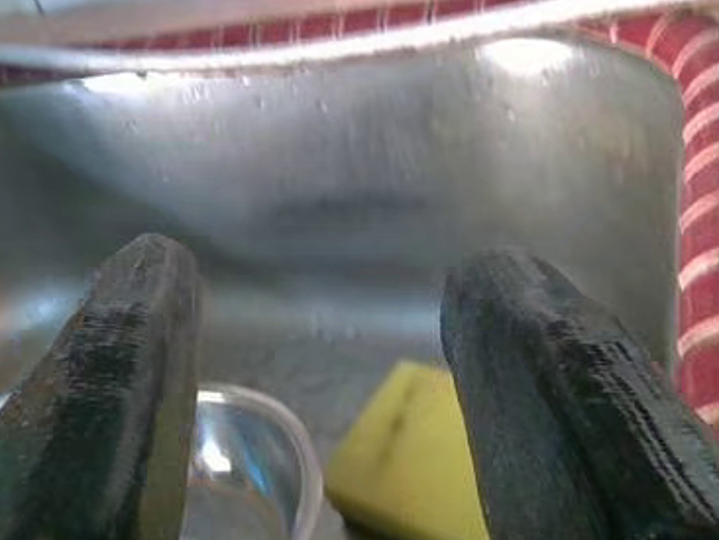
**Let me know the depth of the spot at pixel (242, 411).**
0.254m

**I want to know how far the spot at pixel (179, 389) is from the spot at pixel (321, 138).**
0.262m

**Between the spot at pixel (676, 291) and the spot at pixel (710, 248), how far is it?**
0.010m

